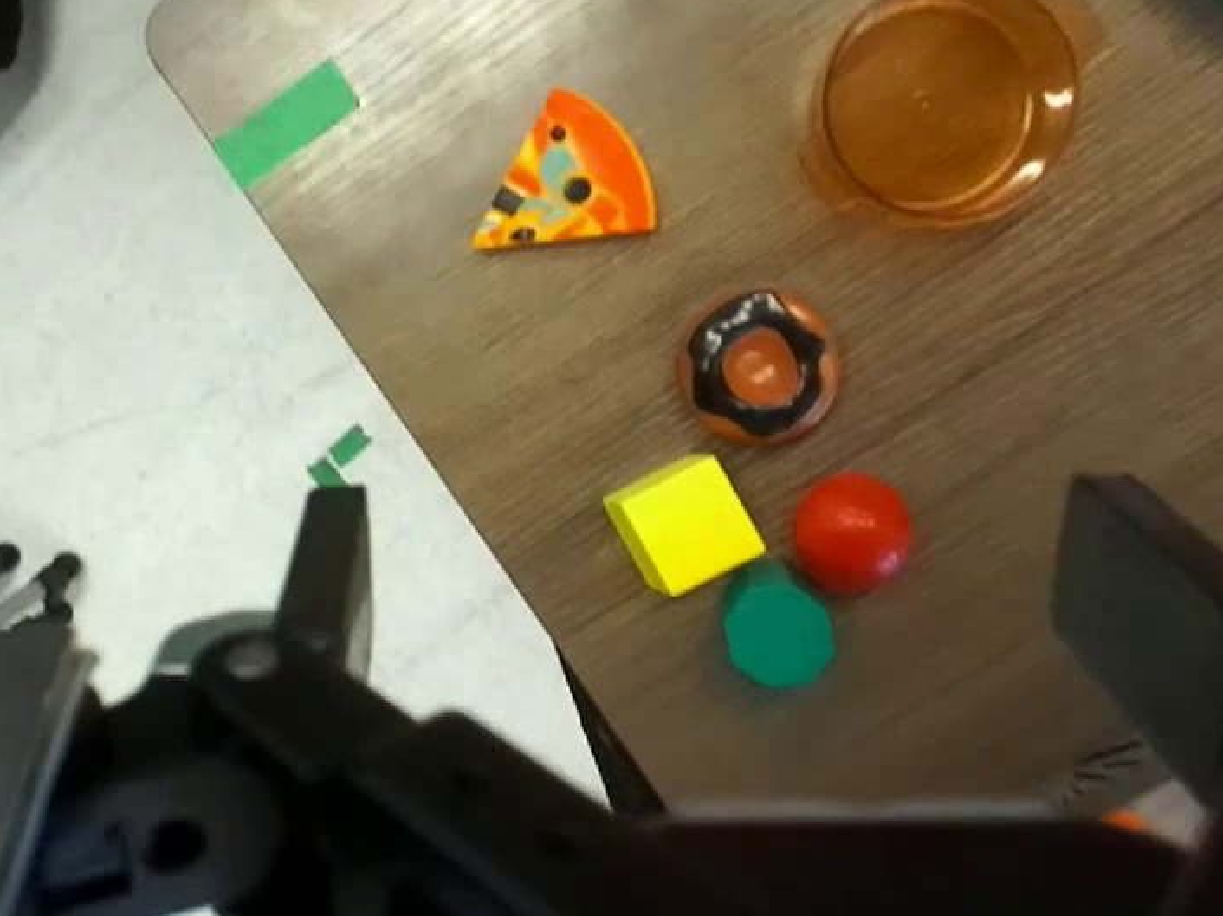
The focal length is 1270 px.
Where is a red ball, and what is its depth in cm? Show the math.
Location: (856, 530)
Edge pixels: (838, 473), (866, 593)
Apparent span = sqrt((866 - 838)^2 + (593 - 473)^2) = 123 px
Physical span ≈ 4.5 cm
Distance = focal length * physical span / apparent span = 1270 * 4.5 / 123 = 46.5 cm
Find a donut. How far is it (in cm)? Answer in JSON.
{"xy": [759, 369], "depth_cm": 46.3}
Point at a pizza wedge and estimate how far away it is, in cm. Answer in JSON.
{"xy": [577, 177], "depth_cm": 47.5}
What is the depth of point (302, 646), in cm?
11.8
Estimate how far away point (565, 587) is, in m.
0.506
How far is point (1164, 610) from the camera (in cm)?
13.7
